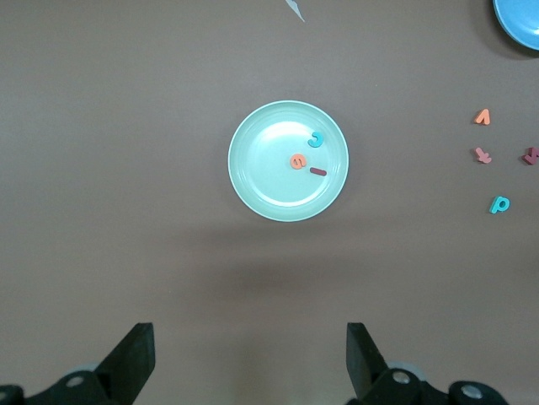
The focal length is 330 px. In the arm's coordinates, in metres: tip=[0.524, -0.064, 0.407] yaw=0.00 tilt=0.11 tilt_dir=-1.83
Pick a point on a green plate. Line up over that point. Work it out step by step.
Green plate: pixel (283, 193)
Going straight down, the gripper lands at: (273, 195)
Error right in the picture ~ 0.018 m
Error up in the picture ~ 0.004 m
Picture right, in the arm's axes = (cos(yaw), sin(yaw)) = (cos(0.00), sin(0.00)) = (1.000, 0.000)
Picture up, in the arm's axes = (-sin(yaw), cos(yaw)) = (0.000, 1.000)
Move = error right * picture right + error up * picture up = 0.018 * (1.000, 0.000) + 0.004 * (0.000, 1.000) = (0.018, 0.004) m
Goal = tip + move = (0.524, -0.064) + (0.018, 0.004) = (0.542, -0.060) m
Length of the move = sqrt(0.018**2 + 0.004**2) = 0.018 m
Lined up to begin with (within 0.02 m)? 0.018 < 0.02, so yes
